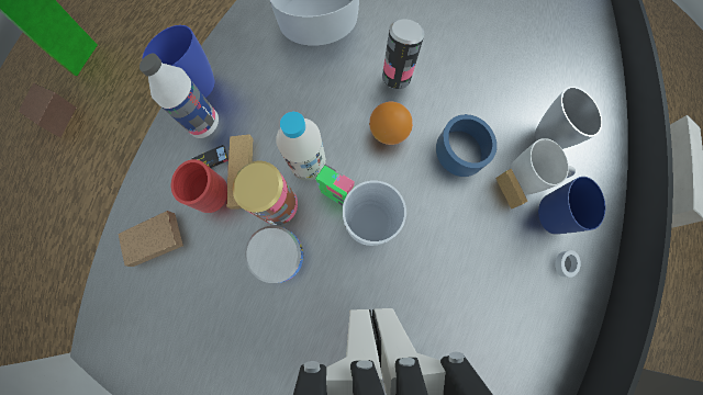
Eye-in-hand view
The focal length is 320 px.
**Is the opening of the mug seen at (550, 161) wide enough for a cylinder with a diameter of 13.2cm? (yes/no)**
no

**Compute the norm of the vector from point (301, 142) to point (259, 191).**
approx. 8.0cm

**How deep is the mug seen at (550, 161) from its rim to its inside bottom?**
approx. 8.7cm

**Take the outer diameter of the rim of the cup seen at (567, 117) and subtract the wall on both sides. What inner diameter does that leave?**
approx. 8.7cm

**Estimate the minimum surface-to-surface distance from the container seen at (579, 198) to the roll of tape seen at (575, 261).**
approx. 3.2cm

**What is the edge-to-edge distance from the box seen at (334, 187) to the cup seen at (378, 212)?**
approx. 0.7cm

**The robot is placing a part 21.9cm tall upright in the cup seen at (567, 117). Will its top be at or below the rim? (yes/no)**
no

